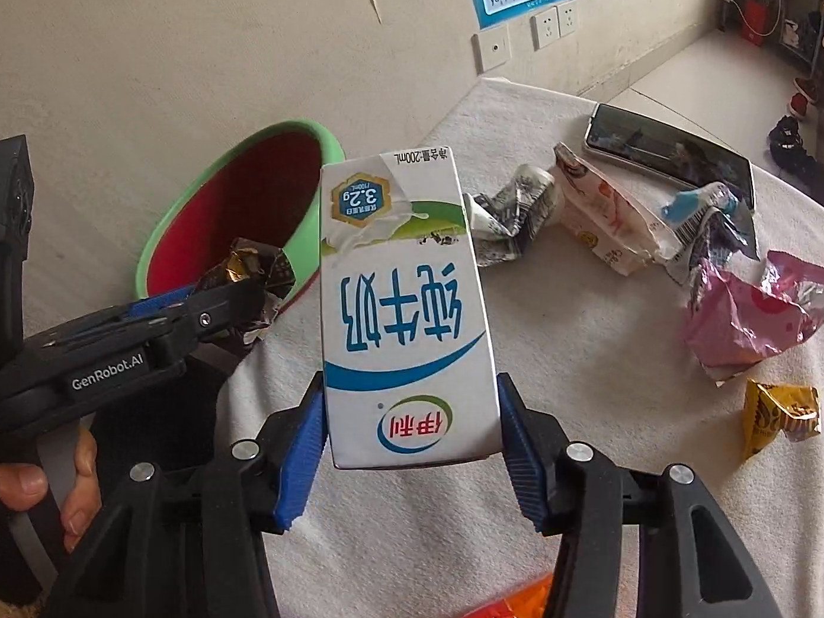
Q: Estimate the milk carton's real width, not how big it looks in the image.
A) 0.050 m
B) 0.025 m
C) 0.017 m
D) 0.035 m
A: A) 0.050 m
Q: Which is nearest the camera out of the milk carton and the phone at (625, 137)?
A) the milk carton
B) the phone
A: A) the milk carton
